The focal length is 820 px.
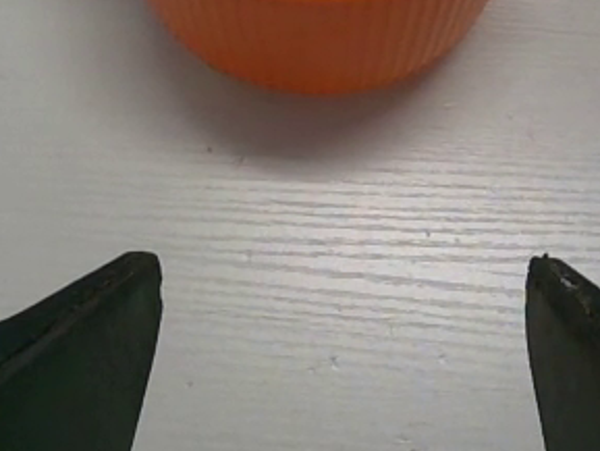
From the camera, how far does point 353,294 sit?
29.8cm

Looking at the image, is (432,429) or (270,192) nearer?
(432,429)

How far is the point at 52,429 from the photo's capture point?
0.349ft

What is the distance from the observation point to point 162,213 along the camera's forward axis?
30.7 cm

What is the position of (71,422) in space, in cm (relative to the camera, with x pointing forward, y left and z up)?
(11.3, 3.0, -2.6)

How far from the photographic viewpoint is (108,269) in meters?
0.136

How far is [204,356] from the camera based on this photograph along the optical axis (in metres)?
0.294

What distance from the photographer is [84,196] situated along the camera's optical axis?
31.0 centimetres

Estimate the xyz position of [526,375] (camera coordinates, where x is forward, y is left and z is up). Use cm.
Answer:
(28.9, -8.1, -5.3)

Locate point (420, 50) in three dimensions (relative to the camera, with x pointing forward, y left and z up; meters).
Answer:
(0.274, -0.041, 0.060)

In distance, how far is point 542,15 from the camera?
325mm

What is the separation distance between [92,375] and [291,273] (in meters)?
0.182

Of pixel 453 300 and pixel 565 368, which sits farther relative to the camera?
pixel 453 300

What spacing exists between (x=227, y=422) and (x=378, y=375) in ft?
0.180

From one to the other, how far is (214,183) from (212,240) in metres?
0.022

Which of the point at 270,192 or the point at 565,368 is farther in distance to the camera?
the point at 270,192

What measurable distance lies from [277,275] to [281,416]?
50 mm

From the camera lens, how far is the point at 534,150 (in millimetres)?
310

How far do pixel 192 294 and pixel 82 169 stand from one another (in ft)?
0.210

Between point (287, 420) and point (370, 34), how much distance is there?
0.135 m

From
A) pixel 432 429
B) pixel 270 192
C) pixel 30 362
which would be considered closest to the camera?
pixel 30 362

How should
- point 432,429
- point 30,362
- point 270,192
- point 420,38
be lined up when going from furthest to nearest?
point 270,192 > point 432,429 > point 420,38 > point 30,362

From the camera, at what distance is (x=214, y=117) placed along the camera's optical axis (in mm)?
316
